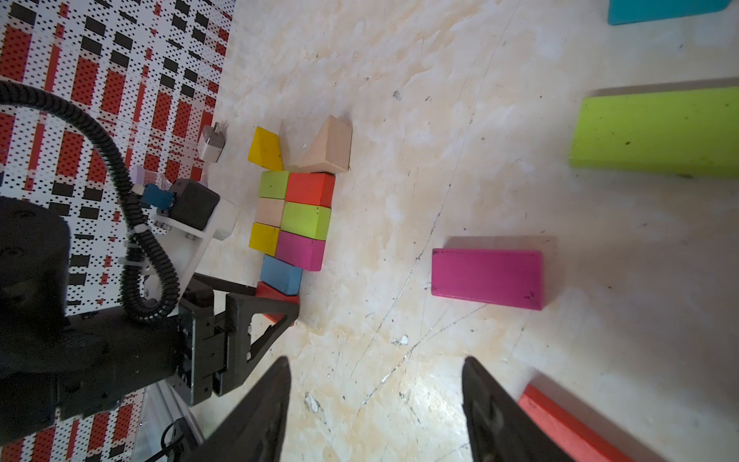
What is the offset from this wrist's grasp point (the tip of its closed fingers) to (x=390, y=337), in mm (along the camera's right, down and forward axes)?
(14, 28, 102)

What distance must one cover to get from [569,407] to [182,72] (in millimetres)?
722

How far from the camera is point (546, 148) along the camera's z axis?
149 millimetres

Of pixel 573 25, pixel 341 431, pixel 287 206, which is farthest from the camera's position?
pixel 287 206

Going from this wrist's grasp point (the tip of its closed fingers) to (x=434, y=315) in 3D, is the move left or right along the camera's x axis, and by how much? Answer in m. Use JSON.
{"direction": "right", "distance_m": 0.043}

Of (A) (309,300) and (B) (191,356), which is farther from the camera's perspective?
(A) (309,300)

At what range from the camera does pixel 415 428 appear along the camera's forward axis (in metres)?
0.177

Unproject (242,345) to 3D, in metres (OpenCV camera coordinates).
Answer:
(-0.100, 0.086, 0.201)

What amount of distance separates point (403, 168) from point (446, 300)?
0.100 meters

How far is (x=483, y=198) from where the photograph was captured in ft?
0.550

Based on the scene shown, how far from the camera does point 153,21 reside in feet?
1.564

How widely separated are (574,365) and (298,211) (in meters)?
0.238

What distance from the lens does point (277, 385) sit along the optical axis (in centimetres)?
8.9

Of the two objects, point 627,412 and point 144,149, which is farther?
point 144,149

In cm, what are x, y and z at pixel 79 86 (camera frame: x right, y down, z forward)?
(-47.5, -21.2, 42.0)

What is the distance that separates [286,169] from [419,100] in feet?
0.594

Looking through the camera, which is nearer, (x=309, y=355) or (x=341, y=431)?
(x=341, y=431)

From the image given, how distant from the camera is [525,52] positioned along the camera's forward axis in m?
0.163

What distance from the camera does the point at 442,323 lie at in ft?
0.571

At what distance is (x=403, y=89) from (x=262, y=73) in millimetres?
280

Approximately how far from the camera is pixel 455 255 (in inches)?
6.23

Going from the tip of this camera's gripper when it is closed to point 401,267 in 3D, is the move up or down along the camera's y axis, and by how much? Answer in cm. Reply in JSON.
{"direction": "up", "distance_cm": 2.2}

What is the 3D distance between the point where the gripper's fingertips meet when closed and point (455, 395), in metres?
0.099

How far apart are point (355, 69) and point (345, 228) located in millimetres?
150

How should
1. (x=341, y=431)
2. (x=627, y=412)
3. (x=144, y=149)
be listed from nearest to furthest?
(x=627, y=412)
(x=341, y=431)
(x=144, y=149)

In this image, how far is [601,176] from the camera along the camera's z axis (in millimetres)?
132

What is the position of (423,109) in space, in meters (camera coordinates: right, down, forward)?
(0.041, -0.086, 0.204)
